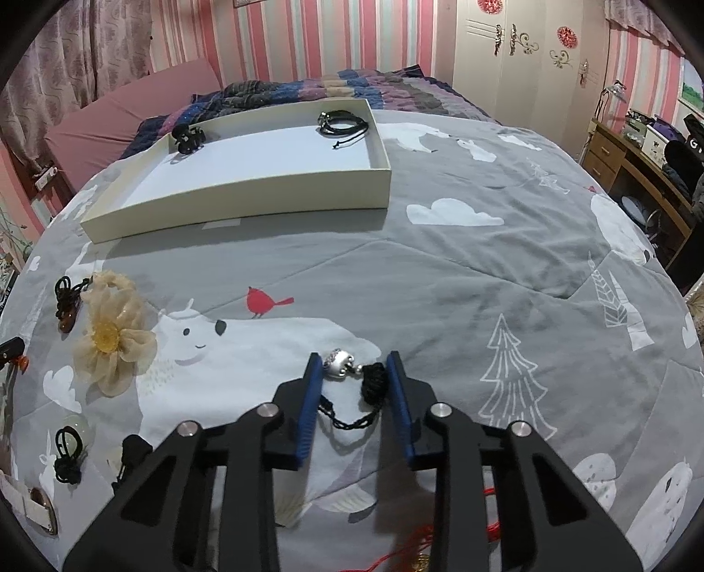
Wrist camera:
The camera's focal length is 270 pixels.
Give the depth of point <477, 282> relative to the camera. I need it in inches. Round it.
6 inches

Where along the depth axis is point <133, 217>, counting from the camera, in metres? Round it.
0.18 metres

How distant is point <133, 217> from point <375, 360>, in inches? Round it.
10 inches

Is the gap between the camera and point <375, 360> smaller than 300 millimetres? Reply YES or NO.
YES

